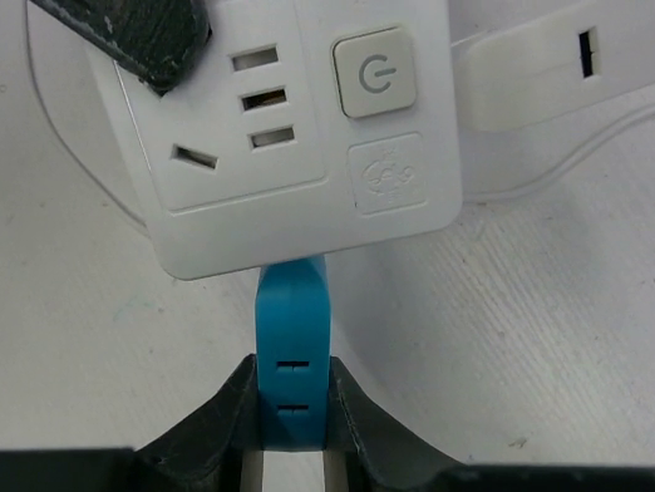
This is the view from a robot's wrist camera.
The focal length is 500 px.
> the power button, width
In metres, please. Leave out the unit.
0.012
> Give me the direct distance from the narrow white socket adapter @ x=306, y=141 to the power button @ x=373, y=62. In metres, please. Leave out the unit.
0.016
